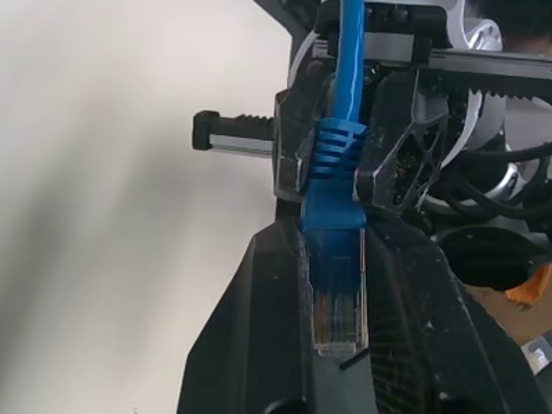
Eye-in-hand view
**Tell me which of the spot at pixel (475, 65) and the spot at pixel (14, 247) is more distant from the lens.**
the spot at pixel (14, 247)

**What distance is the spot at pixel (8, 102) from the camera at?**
27.2cm

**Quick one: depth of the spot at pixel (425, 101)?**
14.2cm

